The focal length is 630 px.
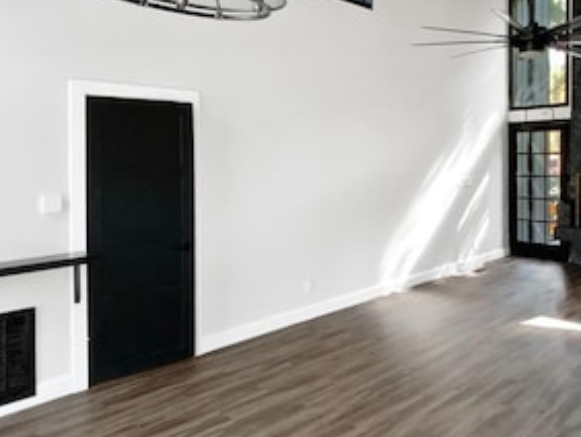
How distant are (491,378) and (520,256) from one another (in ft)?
18.6

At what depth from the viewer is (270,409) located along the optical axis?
13.9 feet

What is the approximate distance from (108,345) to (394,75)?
4.49 metres

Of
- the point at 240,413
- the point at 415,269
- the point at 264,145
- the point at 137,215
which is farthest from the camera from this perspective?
the point at 415,269

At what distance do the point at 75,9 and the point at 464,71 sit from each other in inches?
224

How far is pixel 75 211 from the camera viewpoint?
187 inches

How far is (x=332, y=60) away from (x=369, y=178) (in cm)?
137

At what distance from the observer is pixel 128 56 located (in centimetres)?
501

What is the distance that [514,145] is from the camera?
9836 mm

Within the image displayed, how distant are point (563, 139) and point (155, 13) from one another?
6598mm

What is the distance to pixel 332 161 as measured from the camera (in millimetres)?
6698

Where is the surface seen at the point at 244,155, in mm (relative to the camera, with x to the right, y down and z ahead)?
(-372, -553, 5813)

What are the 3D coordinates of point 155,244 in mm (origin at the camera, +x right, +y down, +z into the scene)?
(-1007, 209, 5189)

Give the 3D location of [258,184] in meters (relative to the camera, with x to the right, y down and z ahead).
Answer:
(-0.25, -0.31, 5.96)

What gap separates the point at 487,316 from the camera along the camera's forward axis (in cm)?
625

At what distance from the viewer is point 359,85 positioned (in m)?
7.01

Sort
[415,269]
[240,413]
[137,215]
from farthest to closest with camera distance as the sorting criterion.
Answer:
[415,269]
[137,215]
[240,413]

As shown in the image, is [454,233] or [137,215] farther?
[454,233]

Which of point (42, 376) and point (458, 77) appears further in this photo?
point (458, 77)

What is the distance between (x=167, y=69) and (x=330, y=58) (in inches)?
79.5

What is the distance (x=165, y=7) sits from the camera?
118 inches

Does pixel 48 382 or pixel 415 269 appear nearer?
pixel 48 382

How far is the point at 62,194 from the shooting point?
4693mm
